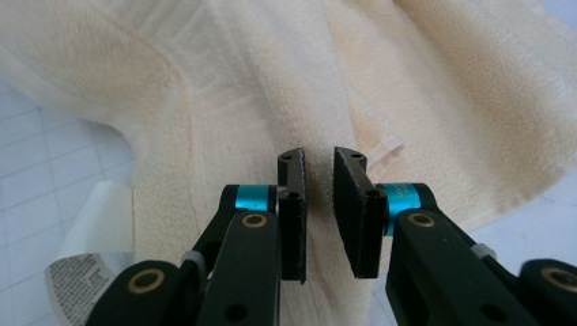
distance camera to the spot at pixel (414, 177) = 6.4 inches
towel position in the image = (441, 82)
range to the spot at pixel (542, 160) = 5.8 inches
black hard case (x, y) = no black hard case visible
